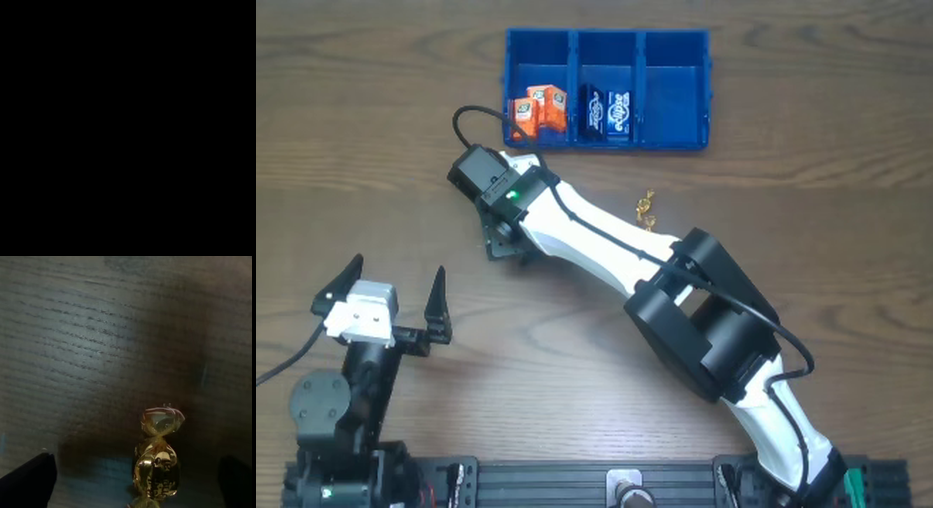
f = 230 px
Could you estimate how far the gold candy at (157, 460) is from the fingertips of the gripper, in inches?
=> about 0.4 inches
